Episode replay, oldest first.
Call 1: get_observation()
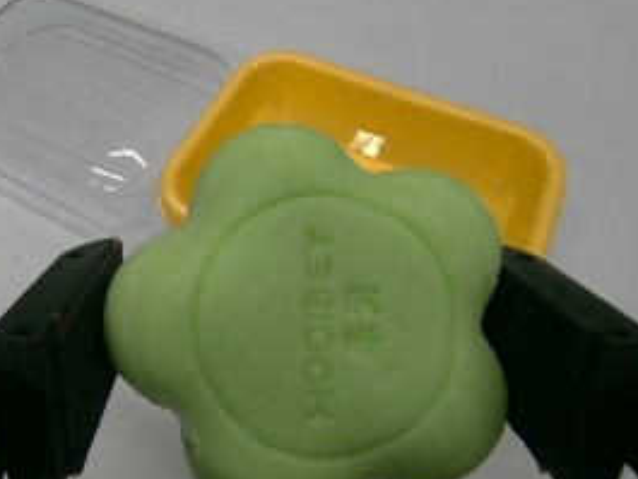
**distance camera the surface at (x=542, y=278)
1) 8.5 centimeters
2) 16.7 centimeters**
1

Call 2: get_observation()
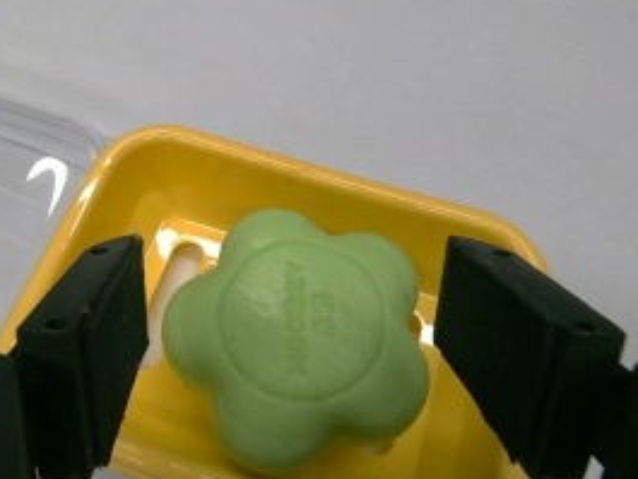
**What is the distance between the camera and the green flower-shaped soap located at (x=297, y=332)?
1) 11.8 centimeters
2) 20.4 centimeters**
1

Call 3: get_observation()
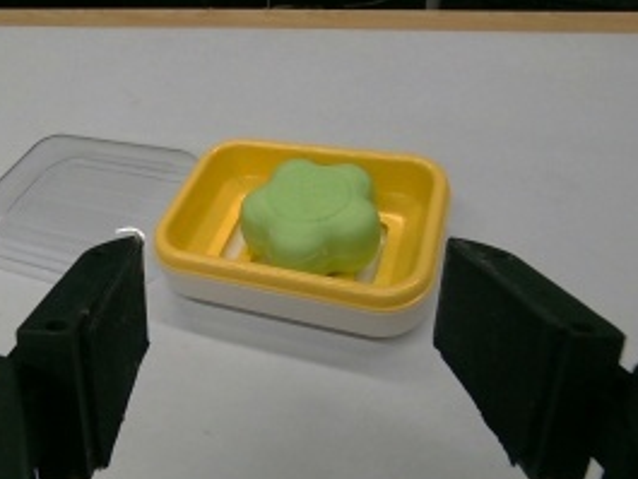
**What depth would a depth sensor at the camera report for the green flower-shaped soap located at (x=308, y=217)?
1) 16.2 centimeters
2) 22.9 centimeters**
2

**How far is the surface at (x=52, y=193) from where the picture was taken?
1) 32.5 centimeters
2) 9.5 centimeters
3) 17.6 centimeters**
1

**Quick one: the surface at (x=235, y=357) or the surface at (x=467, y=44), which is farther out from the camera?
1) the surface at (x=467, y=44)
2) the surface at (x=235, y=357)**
1

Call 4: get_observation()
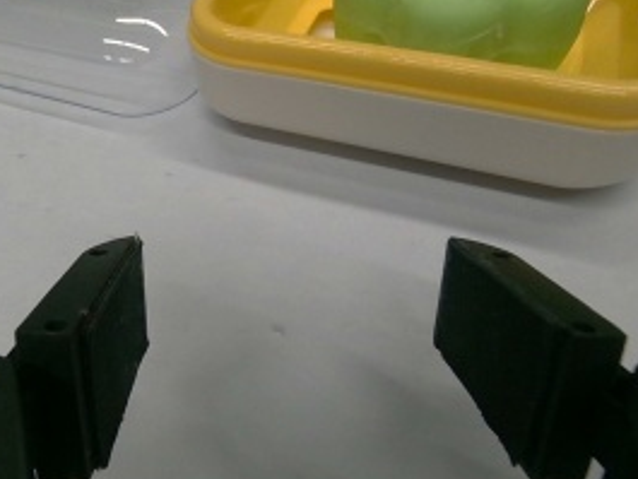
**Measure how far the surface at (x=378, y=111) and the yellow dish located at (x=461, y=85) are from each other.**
2.1 centimeters

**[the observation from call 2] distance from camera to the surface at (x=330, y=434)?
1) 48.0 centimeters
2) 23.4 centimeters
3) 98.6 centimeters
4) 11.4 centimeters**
4

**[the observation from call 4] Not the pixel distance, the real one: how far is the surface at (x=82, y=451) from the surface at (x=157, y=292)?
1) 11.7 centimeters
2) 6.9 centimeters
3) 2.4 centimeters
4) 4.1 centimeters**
2

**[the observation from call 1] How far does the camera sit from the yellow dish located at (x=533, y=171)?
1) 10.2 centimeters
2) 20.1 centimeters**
2

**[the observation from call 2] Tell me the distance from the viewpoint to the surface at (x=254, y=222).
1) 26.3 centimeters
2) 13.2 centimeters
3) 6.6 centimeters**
2

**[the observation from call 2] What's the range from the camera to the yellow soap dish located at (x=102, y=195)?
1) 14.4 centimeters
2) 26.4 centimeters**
1

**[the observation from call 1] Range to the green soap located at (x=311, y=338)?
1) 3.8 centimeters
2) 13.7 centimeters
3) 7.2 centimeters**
3

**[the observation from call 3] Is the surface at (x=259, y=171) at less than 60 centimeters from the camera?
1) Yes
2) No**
1

